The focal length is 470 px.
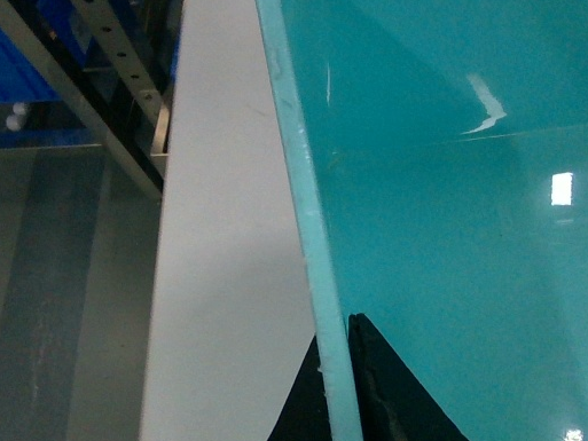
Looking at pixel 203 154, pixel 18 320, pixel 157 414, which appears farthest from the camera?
pixel 18 320

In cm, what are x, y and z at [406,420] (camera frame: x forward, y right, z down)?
(6.7, 1.7, 3.0)

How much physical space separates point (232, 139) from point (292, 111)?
8.72 inches

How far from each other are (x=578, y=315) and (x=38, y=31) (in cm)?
60.7

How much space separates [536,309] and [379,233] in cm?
5.8

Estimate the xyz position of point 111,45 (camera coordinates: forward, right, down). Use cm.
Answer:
(59.3, -23.0, -22.3)

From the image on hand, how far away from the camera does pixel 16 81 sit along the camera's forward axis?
0.80m

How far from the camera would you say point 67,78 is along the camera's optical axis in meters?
0.62

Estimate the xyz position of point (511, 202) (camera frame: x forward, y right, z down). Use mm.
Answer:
(162, 77, -6)

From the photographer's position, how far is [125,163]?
83.4 cm

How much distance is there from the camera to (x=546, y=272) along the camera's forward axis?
0.16m

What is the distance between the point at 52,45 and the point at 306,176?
0.63 metres

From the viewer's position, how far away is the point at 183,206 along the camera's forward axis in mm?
248

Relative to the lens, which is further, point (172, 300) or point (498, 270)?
point (172, 300)

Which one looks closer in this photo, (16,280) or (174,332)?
(174,332)

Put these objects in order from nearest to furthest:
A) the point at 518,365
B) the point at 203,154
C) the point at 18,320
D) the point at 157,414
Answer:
the point at 518,365 → the point at 157,414 → the point at 203,154 → the point at 18,320

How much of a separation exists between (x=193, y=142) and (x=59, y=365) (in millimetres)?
794

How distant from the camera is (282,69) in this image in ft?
0.23

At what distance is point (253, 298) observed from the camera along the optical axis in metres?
0.25

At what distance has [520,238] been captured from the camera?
0.521ft

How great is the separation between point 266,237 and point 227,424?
9.6cm

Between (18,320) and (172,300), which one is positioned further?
(18,320)

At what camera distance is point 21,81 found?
0.80 metres
